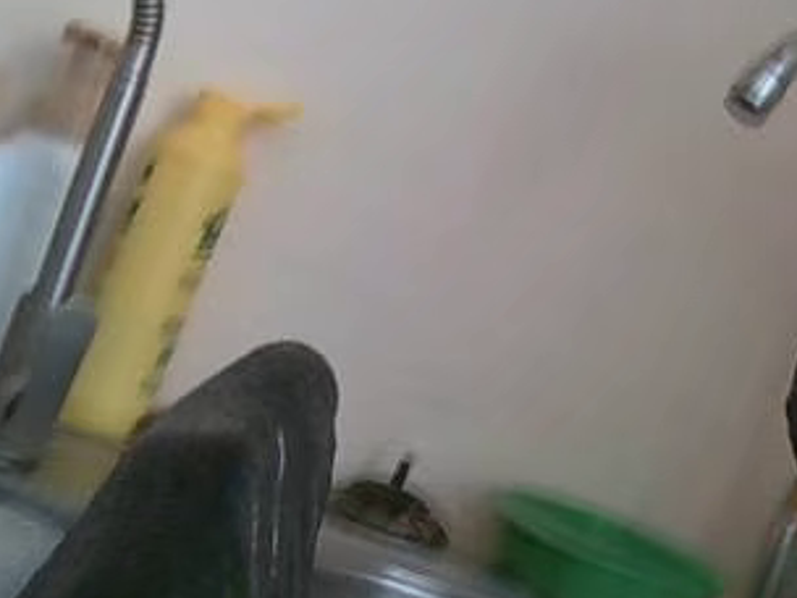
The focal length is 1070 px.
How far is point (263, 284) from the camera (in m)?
0.608
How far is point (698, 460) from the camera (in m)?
0.745
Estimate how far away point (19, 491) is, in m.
0.425
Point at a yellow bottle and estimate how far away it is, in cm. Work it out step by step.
Pixel: (155, 247)
Edges: (117, 236), (201, 278)
Span in pixels = sqrt((201 - 117)^2 + (278 - 236)^2) = 94 px
Physical span ≈ 4.9 cm
Distance = focal length * physical span / span in pixels = 1070 * 4.9 / 94 = 55.8 cm
